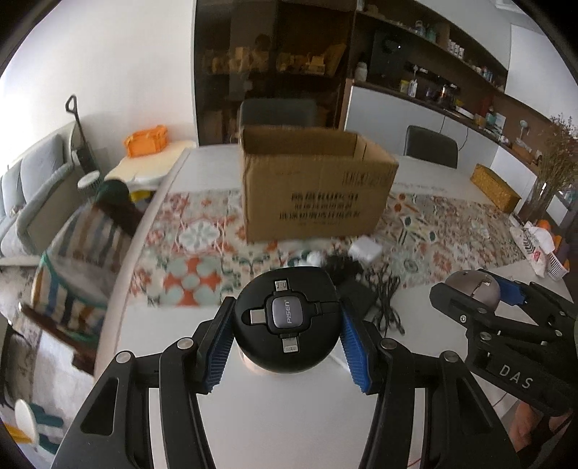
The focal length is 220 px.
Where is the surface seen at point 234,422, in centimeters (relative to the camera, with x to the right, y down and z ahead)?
(-5.5, 18.8, 17.5)

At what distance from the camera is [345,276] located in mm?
296

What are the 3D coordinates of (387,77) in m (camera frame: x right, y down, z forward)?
(0.701, -1.175, 1.097)

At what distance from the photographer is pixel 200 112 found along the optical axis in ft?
3.367

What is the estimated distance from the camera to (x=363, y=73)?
3.329 feet

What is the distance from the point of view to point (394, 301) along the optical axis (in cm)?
29.8

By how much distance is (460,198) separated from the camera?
0.576 m

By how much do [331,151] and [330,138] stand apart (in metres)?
0.028

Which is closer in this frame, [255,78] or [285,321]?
[285,321]

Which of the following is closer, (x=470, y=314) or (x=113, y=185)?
(x=470, y=314)

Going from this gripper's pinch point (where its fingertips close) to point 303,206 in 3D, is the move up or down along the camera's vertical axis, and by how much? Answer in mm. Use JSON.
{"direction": "up", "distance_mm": 90}

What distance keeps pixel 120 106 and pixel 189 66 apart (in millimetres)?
603

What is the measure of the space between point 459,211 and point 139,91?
6.276ft

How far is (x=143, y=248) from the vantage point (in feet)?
1.089

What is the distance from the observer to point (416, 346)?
0.806ft

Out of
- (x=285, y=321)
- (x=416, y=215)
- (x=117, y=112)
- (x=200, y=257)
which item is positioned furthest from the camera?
(x=117, y=112)

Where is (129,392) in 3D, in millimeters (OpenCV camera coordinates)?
(-50, 46, 45)

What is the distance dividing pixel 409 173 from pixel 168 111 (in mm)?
1540

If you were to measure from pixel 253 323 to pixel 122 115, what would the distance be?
6.130 feet

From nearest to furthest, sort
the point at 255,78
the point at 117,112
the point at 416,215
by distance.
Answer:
the point at 416,215 < the point at 255,78 < the point at 117,112

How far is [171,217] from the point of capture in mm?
393

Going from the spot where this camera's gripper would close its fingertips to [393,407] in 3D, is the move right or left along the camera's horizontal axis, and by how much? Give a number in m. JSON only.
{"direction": "right", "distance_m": 0.030}

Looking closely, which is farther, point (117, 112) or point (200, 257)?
point (117, 112)

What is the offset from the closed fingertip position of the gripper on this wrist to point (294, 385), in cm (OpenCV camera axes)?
(0.9, 12.1, 8.2)

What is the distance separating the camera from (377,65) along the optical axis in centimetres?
103.8

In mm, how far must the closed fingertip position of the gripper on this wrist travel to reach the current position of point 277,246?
232

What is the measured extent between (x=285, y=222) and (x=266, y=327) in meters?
0.244
